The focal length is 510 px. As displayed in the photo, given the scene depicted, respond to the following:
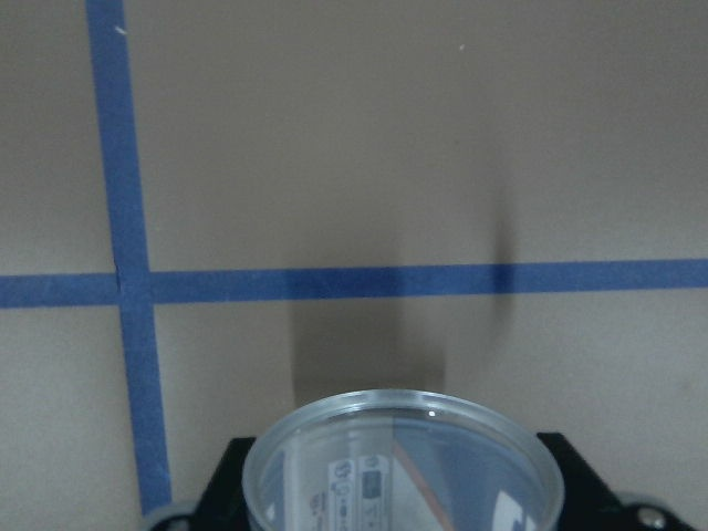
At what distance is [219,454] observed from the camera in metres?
0.17

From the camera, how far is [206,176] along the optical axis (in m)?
0.15

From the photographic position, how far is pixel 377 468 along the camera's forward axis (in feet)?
0.50

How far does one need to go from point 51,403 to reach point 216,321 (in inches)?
2.27

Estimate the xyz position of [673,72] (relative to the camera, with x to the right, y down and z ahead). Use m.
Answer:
(0.099, -0.061, 0.159)

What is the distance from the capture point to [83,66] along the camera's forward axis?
143 millimetres

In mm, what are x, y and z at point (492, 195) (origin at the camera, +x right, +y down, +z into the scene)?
(43, -23, 161)

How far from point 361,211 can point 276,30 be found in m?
0.06

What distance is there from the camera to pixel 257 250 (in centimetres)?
15.7

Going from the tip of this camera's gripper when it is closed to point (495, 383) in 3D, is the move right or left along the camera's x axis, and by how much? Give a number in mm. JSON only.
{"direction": "right", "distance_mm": 35}

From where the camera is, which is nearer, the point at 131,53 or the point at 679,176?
the point at 131,53

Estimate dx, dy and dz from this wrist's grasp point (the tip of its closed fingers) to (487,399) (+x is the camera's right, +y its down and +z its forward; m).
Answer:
(0.032, -0.013, 0.013)

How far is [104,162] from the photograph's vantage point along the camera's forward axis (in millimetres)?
148

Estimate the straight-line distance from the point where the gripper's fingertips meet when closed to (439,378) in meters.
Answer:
0.03

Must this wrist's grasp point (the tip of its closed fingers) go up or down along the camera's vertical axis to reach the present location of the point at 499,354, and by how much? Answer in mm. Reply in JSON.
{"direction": "up", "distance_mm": 29}

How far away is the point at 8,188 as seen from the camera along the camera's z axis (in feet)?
0.48

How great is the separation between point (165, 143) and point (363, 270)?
0.07 metres

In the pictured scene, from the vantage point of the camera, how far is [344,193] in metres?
0.16

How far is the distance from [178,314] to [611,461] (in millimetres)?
157

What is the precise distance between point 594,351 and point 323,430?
0.311ft

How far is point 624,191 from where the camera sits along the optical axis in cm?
16.4

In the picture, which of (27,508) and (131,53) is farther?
(27,508)

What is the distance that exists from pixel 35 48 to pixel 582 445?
0.695 ft

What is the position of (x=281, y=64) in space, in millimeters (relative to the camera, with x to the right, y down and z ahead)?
(-21, -58, 148)
